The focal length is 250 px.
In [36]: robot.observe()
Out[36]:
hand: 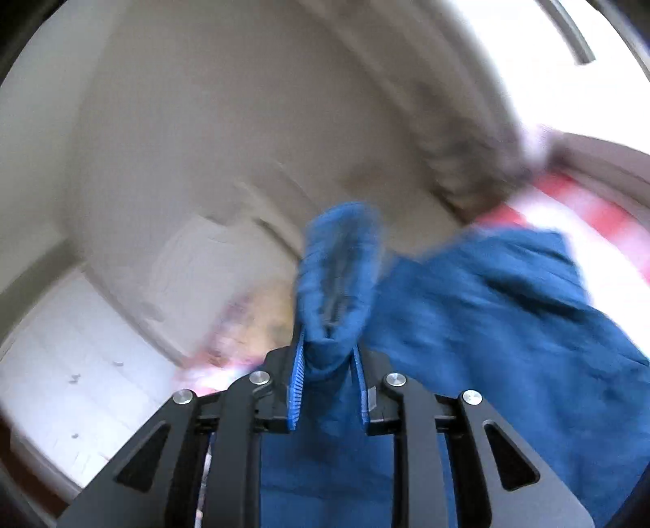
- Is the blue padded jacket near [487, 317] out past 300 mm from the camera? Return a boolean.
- false
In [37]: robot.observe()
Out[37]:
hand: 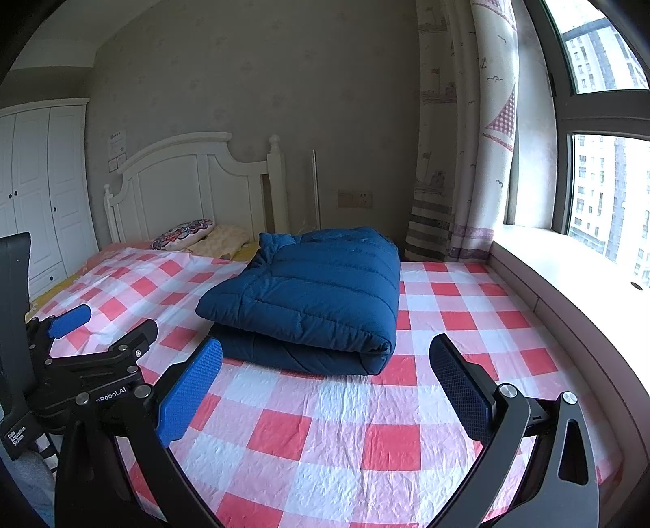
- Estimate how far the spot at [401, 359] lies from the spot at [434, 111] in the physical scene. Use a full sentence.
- Measured point to point, the spot at [434, 111] and the spot at [401, 359] are 907 mm apart.
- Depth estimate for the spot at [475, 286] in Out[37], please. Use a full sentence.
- Seen from the camera, the spot at [475, 286] in Out[37] lies at a depth of 476 mm.
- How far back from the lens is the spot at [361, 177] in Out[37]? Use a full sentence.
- Measured from the camera, the spot at [361, 177] in Out[37] is 1182 mm away.
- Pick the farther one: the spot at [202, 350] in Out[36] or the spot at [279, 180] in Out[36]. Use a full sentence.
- Of the spot at [202, 350] in Out[36] and the spot at [279, 180] in Out[36], the one with the larger depth is the spot at [202, 350] in Out[36].
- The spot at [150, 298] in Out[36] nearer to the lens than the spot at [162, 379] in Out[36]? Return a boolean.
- true
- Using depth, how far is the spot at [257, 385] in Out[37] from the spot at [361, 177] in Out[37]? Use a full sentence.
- A straight line from the spot at [257, 385] in Out[37] to the spot at [361, 177] in Out[37] would be 1102 mm long.
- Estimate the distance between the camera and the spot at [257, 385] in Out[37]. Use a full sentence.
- The spot at [257, 385] in Out[37] has a depth from the camera of 291 mm.
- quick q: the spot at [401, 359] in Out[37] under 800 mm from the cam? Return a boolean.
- true
